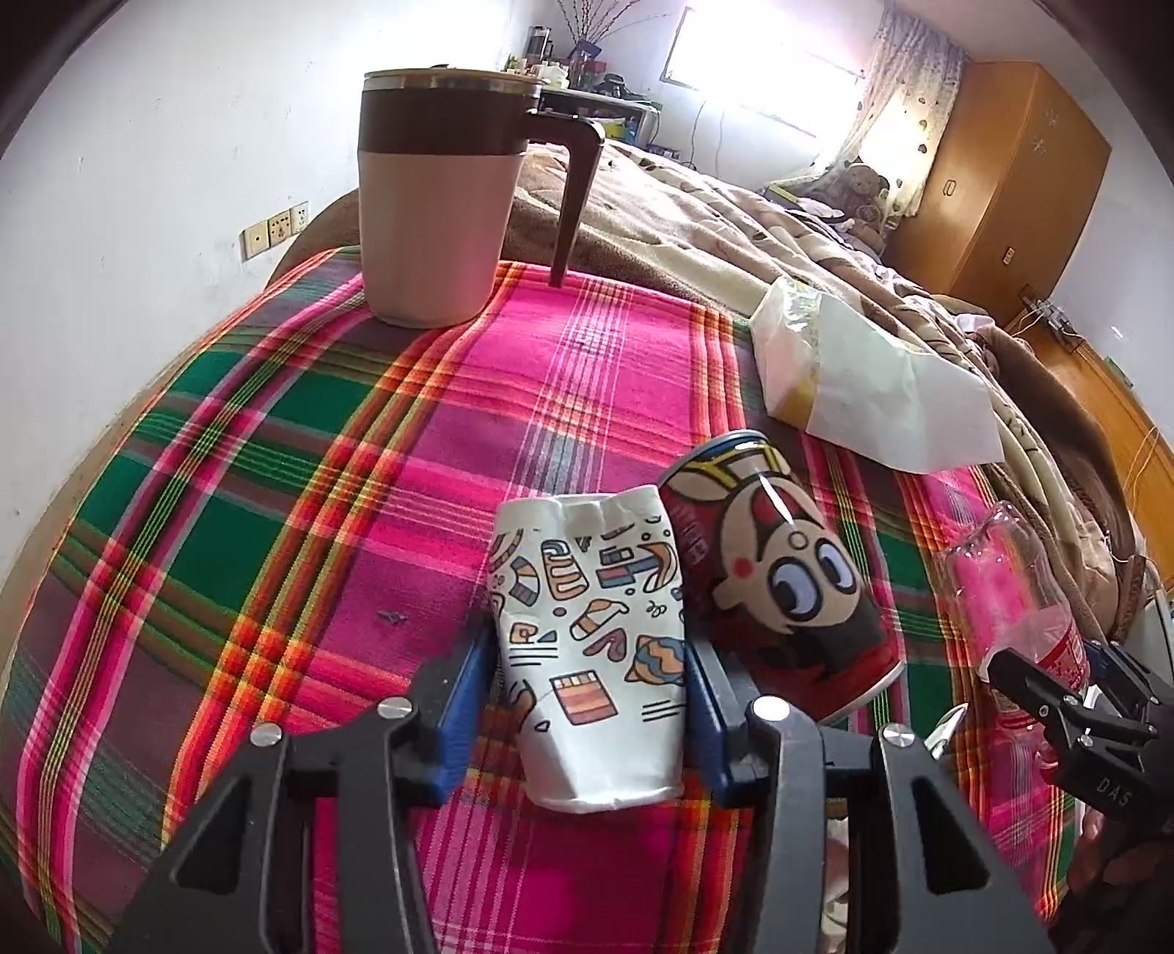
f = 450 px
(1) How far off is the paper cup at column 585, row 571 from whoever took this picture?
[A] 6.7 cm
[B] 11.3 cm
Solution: [B]
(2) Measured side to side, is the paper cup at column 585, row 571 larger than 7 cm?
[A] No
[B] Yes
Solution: [A]
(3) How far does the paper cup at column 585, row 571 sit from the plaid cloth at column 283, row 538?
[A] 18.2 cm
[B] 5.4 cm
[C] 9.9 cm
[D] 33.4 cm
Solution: [C]
